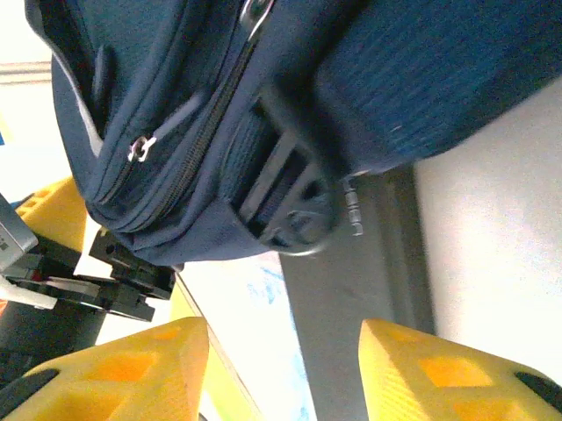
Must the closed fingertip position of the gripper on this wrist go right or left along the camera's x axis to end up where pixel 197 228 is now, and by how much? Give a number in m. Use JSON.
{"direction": "left", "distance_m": 0.036}

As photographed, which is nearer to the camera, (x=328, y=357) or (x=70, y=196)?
(x=328, y=357)

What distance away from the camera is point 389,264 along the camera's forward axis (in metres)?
0.131

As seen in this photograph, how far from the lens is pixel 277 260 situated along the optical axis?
22.6 cm

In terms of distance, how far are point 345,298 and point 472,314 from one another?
5.1cm

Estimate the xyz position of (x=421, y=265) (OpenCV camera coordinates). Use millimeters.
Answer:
(55, 21, 135)

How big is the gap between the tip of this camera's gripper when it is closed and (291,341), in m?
0.160

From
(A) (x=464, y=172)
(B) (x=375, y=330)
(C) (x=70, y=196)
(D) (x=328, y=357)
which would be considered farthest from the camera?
(C) (x=70, y=196)

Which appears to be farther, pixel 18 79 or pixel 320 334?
pixel 18 79

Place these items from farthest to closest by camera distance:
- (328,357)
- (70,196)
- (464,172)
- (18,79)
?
1. (18,79)
2. (70,196)
3. (328,357)
4. (464,172)

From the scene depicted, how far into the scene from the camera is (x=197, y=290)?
386 mm

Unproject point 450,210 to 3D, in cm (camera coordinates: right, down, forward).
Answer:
(6.1, 0.0, 12.2)

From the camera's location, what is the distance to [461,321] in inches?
5.15

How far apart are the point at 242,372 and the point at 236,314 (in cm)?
8.0

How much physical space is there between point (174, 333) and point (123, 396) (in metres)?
0.023

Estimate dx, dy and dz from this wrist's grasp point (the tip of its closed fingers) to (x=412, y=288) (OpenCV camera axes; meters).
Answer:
(0.050, -0.004, 0.039)

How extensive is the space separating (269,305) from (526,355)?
0.550ft

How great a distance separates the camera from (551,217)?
9.9cm

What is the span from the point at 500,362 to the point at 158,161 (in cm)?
12.8

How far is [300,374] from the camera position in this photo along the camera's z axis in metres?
0.247

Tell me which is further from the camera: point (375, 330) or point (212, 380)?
point (212, 380)

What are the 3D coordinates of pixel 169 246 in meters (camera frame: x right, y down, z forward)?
(-0.053, 0.017, 0.167)

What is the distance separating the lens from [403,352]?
7.1 cm

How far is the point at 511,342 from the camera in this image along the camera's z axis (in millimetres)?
118

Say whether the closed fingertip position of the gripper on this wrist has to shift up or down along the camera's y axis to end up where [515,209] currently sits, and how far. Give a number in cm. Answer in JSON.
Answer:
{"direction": "up", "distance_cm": 3.4}

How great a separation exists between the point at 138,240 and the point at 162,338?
0.374 feet

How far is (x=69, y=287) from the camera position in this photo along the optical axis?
198mm
